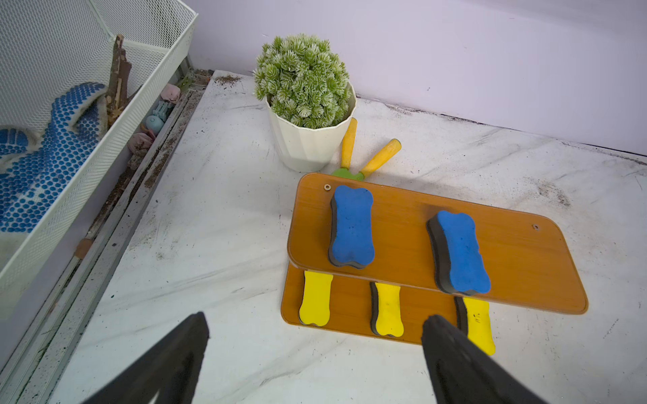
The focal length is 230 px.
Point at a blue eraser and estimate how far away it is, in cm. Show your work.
Position in the image: (351, 250)
Endpoints: (351, 265), (354, 189)
Apparent size = √((354 - 351)² + (265 - 189)²) = 76 px
Real size ≈ 6.8 cm
Depth = focal length · real size / apparent size = 230 · 6.8 / 76 = 20.6 cm
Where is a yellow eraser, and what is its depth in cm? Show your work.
Position in the image: (315, 305)
Endpoints: (303, 297), (329, 300)
Apparent size = √((329 - 303)² + (300 - 297)²) = 26 px
Real size ≈ 3.4 cm
Depth = focal length · real size / apparent size = 230 · 3.4 / 26 = 30.1 cm
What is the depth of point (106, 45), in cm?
30.4
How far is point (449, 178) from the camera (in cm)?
45.8
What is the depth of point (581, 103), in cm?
48.1
